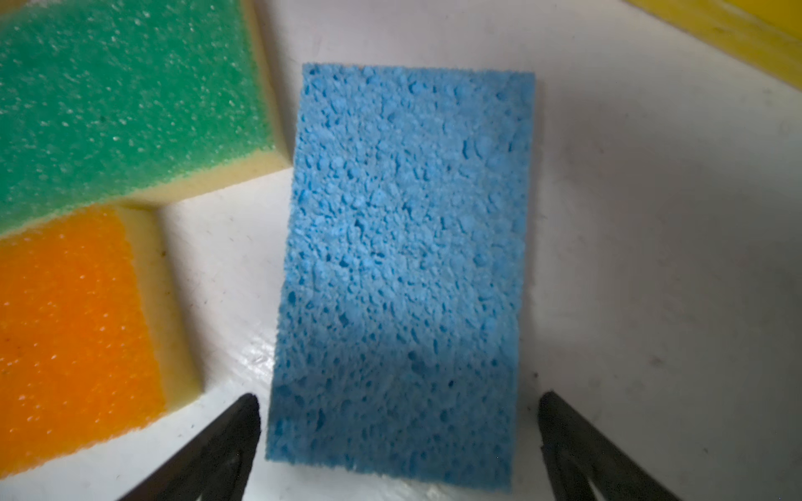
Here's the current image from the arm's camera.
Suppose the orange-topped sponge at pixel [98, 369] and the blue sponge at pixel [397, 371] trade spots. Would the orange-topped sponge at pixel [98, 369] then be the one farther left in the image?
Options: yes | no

no

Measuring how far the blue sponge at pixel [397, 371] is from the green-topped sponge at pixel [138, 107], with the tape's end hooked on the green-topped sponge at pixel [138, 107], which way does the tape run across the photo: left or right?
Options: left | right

right

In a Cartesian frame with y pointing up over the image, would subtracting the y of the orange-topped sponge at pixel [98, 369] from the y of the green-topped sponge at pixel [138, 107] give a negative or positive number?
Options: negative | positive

positive

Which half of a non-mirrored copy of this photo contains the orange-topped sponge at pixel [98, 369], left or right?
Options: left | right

left

